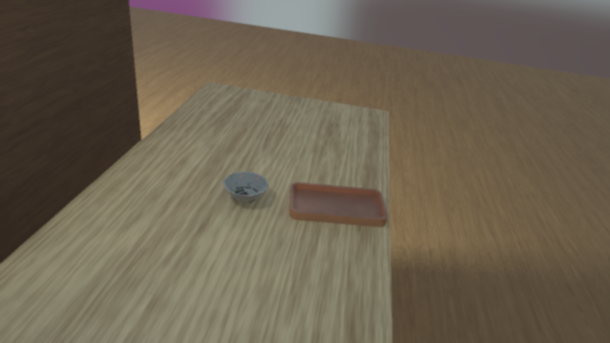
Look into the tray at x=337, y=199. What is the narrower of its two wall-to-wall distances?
88 mm
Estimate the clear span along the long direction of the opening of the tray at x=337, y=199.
166 mm
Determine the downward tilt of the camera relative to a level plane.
30 deg
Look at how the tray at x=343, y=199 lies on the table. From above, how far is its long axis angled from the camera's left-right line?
0 deg
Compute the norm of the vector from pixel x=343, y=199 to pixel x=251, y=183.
179 mm
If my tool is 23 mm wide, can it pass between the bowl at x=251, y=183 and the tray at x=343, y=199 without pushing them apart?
yes
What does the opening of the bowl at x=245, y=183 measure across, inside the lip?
76 mm
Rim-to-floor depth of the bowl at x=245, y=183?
25 mm
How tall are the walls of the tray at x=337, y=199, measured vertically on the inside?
12 mm
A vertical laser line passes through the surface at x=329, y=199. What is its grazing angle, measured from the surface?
90 deg
